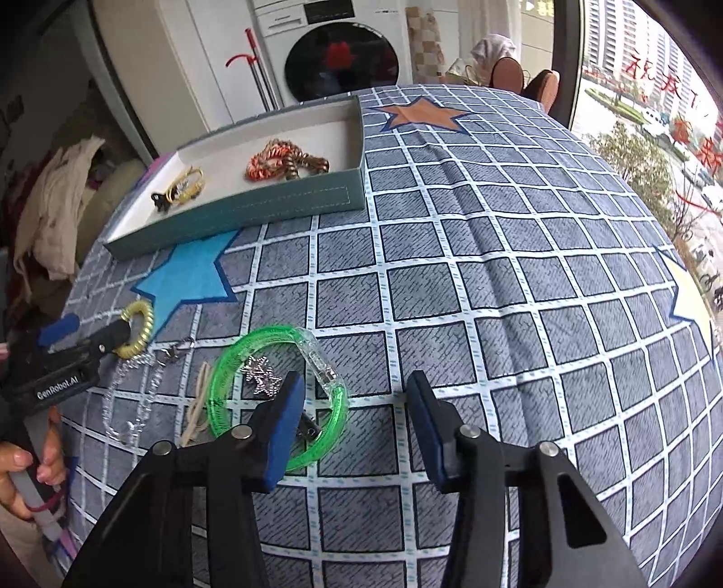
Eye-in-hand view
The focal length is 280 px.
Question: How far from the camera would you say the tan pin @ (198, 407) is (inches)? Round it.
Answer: about 5 in

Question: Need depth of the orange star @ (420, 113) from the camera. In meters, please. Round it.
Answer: about 0.30 m

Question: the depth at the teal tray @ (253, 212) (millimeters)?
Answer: about 198 mm

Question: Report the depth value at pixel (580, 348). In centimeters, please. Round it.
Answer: about 12 cm

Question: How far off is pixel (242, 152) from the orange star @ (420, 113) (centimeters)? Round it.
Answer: about 24 cm

